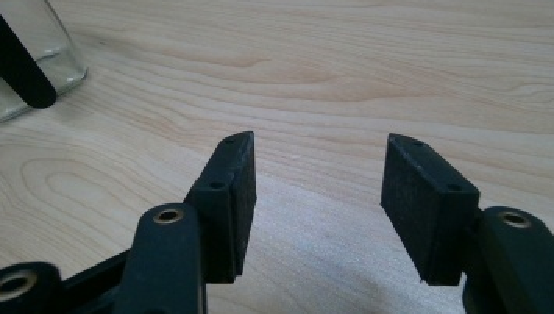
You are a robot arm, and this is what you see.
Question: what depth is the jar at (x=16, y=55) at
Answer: 7.3 inches

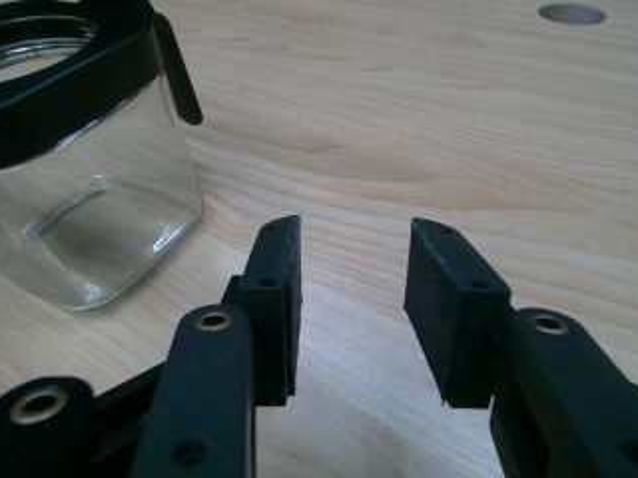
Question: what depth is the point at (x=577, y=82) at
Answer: 10.3 inches

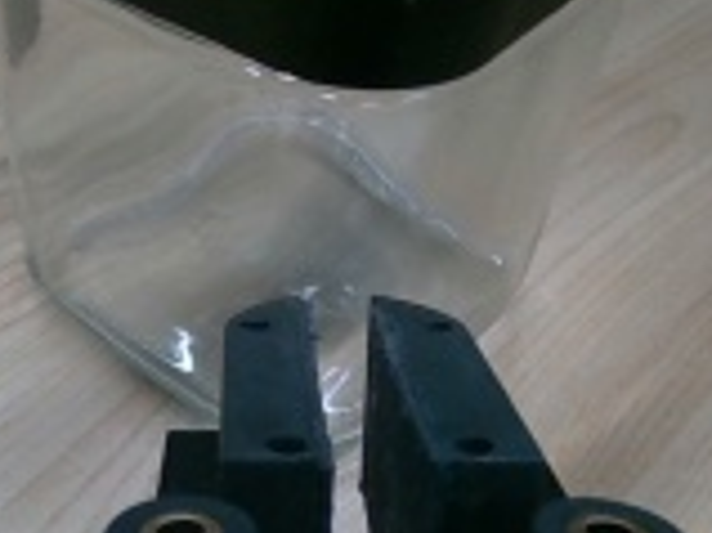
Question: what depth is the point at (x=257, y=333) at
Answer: 4.5 inches

